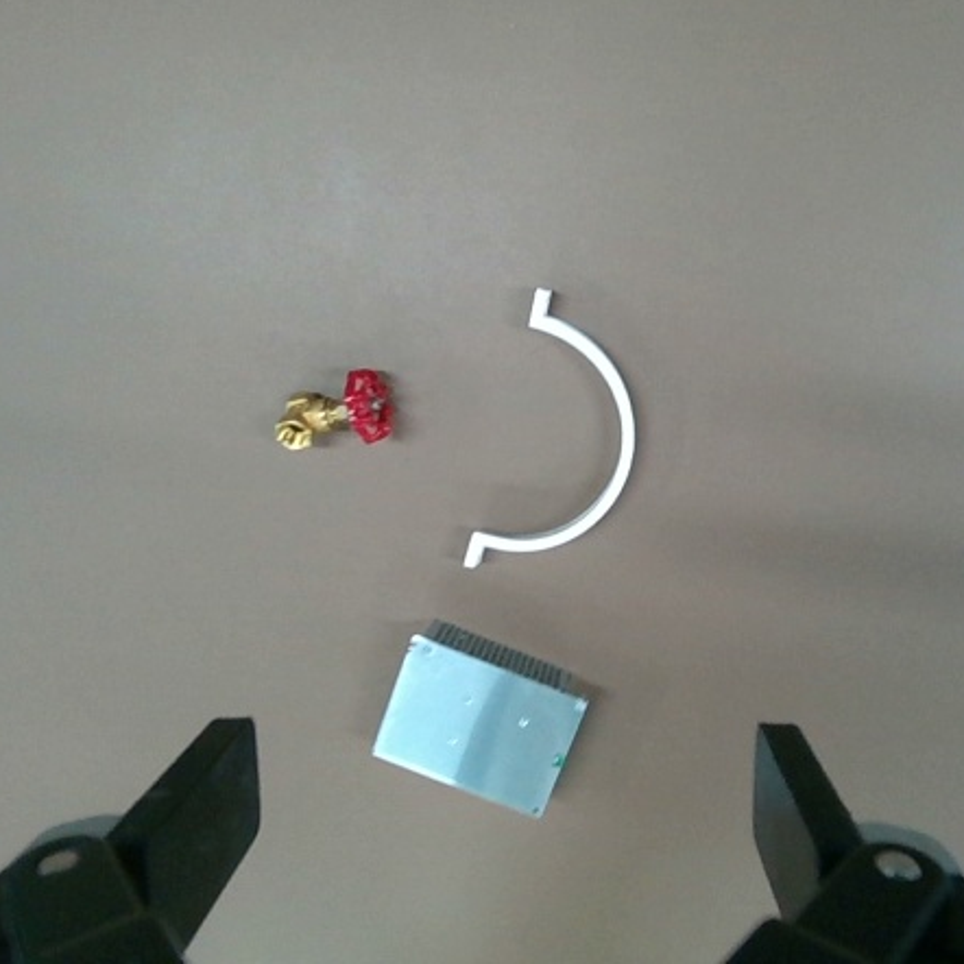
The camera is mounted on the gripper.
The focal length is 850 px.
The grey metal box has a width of 13 cm.
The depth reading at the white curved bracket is 58 cm.
